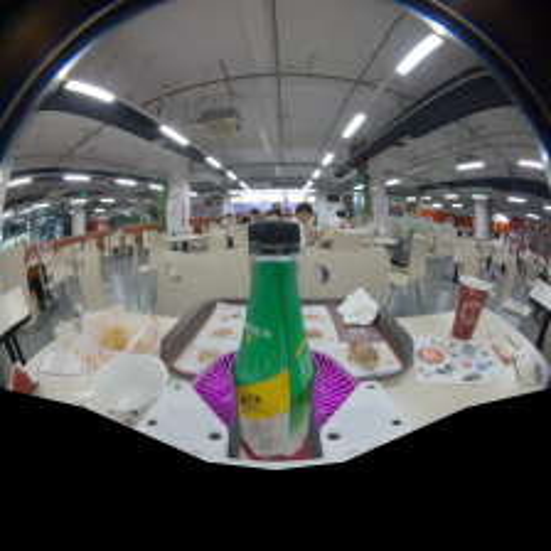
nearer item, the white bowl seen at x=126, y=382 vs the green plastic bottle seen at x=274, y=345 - The green plastic bottle
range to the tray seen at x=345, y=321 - 41.9 cm
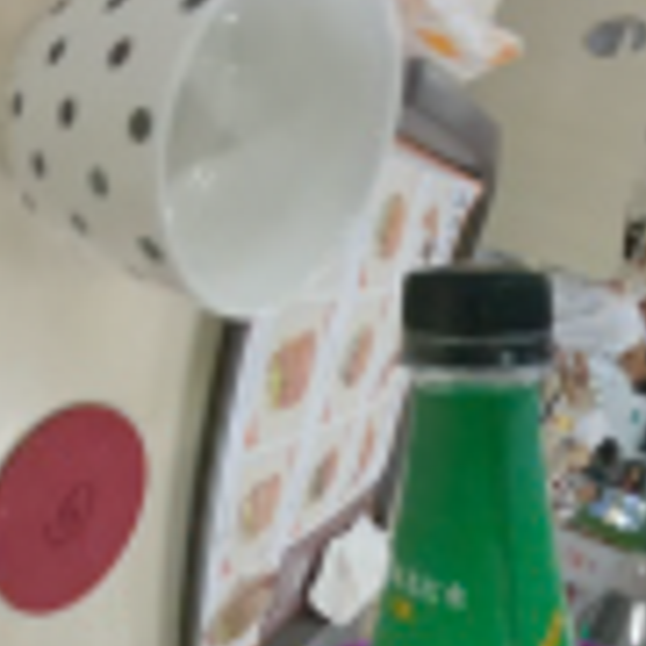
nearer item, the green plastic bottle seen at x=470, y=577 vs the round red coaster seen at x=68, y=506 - The green plastic bottle
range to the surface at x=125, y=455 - 24.5 cm
